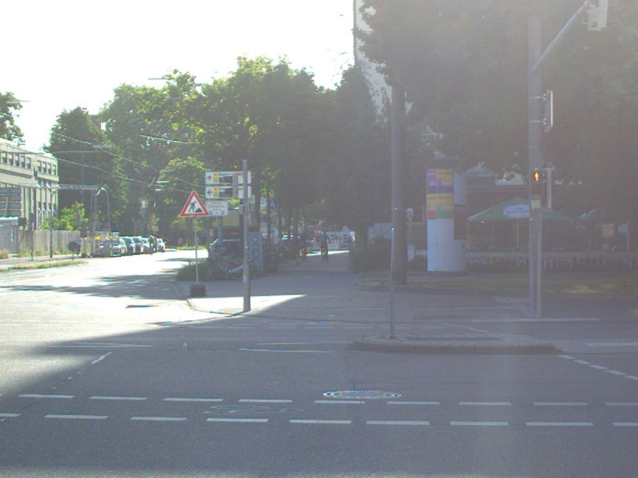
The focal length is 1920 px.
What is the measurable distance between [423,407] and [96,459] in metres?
5.07

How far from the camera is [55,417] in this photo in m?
16.5

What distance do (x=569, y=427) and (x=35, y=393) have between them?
551 cm

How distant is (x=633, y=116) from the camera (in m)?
43.8

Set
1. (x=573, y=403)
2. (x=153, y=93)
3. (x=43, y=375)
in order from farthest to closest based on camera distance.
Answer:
(x=153, y=93) > (x=43, y=375) > (x=573, y=403)

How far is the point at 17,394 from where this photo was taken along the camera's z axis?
1854cm

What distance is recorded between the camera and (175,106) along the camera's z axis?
260 ft

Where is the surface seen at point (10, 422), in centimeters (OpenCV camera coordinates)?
(-255, 152, 1599)

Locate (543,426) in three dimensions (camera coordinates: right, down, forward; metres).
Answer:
(1.90, 1.58, 16.24)

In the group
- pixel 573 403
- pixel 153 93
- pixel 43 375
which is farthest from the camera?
pixel 153 93

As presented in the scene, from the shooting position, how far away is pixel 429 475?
12.9 m

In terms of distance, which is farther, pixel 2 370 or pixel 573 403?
pixel 2 370

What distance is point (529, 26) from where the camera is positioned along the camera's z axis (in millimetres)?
44380

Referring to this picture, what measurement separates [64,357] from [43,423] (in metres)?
7.94

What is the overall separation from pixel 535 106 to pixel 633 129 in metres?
2.62

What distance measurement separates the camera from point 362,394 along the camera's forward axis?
19.1m

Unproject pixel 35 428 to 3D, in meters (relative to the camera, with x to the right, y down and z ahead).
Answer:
(-2.28, 1.52, 15.53)

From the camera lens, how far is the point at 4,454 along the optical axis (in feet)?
45.2

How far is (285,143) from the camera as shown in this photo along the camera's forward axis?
7669 cm

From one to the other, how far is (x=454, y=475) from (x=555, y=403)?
552 centimetres

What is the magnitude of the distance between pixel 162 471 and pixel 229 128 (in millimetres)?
66868

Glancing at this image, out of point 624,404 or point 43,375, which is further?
point 43,375
